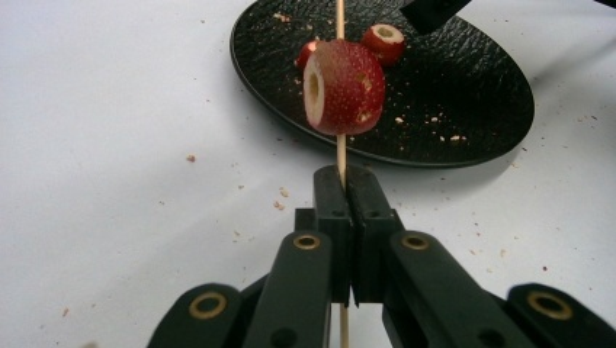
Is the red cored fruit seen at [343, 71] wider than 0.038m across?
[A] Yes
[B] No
B
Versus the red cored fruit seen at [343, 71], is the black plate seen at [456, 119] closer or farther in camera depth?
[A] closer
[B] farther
B
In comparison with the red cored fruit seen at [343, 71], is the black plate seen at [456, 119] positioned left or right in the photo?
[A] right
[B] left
A
